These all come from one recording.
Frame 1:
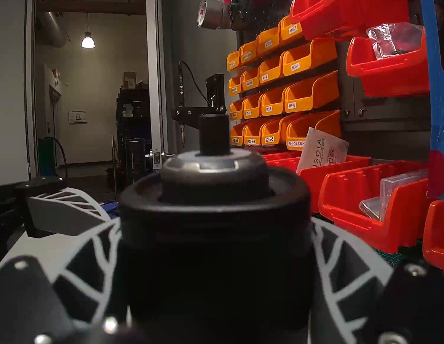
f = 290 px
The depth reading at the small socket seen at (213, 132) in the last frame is 9 cm.
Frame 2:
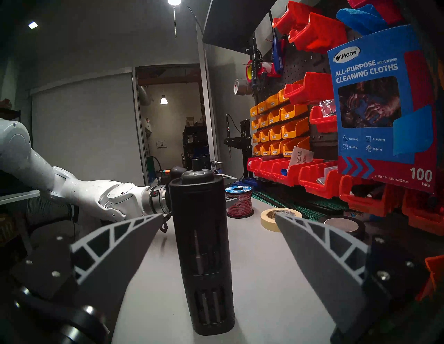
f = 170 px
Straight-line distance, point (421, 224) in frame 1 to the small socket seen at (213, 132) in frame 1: 31 cm.
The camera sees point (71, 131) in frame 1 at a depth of 433 cm.
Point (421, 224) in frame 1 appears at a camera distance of 29 cm.
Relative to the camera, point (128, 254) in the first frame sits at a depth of 8 cm.
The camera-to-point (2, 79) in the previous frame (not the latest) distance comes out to 192 cm.
